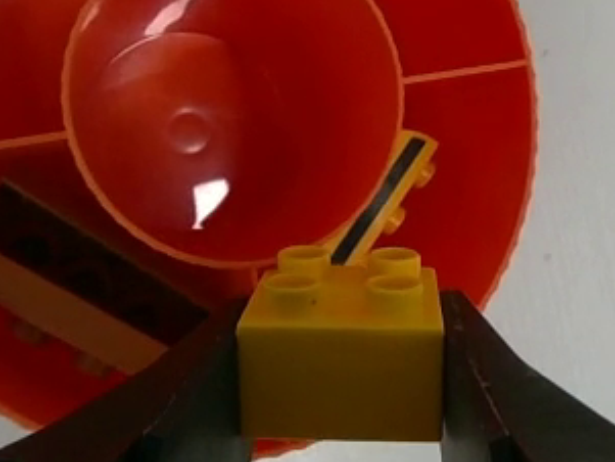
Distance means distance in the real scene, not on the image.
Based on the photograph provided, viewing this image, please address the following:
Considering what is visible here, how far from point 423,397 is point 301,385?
1.9 centimetres

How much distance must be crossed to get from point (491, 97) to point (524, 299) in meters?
0.121

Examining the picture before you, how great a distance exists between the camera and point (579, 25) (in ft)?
0.981

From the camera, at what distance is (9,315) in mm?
184

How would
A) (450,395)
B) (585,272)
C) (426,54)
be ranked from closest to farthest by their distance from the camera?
(450,395) → (426,54) → (585,272)

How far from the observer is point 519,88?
0.627 feet

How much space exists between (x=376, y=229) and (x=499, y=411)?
4.23 inches

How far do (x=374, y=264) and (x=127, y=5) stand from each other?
0.074 metres

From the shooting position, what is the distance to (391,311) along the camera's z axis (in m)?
0.126

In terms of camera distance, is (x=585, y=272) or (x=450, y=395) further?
(x=585, y=272)

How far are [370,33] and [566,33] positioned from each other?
168 mm

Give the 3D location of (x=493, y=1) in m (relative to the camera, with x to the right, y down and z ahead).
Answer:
(0.045, -0.056, 0.193)

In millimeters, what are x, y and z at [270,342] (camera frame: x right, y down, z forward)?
(-5, 17, 123)

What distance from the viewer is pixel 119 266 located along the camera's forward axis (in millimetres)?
185

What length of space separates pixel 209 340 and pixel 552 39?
223mm

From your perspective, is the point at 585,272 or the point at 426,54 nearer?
the point at 426,54

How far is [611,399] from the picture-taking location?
31.0 centimetres

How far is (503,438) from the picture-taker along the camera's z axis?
0.267 ft

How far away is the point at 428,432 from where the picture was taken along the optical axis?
4.91 inches

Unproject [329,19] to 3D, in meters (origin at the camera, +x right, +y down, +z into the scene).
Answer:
(0.005, -0.044, 0.168)

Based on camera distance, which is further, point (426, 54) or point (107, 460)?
point (426, 54)

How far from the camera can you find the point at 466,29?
20.0 cm

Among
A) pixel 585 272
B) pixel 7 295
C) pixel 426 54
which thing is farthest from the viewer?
pixel 585 272
